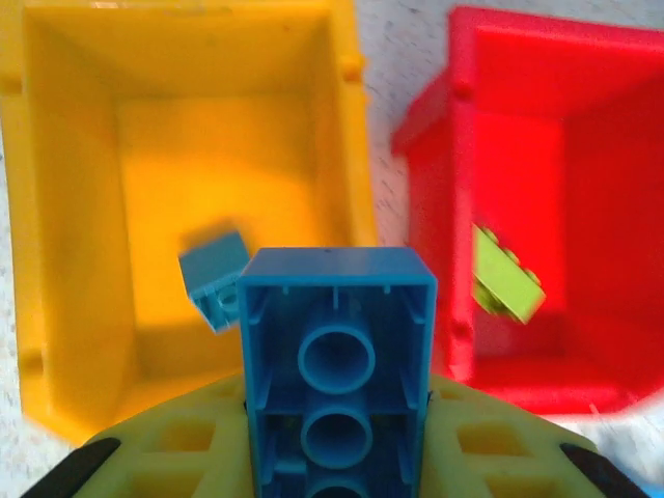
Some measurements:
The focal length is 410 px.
* **point (34, 150) distance from lens:** 12.8 centimetres
* **lens-to-blue brick at pixel (335, 353) distance:** 7.8 centimetres
* **viewer distance to the yellow bin at pixel (62, 208):** 14.1 centimetres
* **direct distance the blue brick at pixel (335, 353)–the yellow bin at pixel (62, 208):** 11.9 centimetres
* **nearest to cam (point (293, 295)|the green brick at pixel (503, 278)):** point (293, 295)
* **camera range to point (439, 331):** 15.8 centimetres
* **closer one (point (43, 192), point (595, 109)):** point (43, 192)
* **distance between the green brick at pixel (503, 278) and the red bin at pixel (612, 125):** 10.0 centimetres
